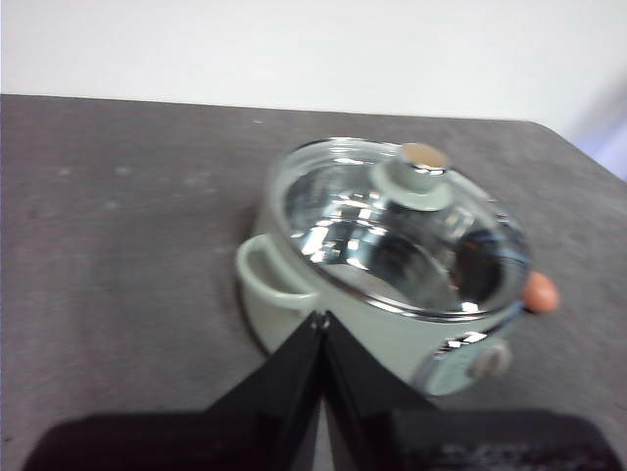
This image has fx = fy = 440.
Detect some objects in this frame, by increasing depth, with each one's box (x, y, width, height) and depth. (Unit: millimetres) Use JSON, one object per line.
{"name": "light green electric pot", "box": [236, 138, 292, 257], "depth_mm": 487}
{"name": "brown egg", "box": [522, 272, 37, 41], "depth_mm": 532}

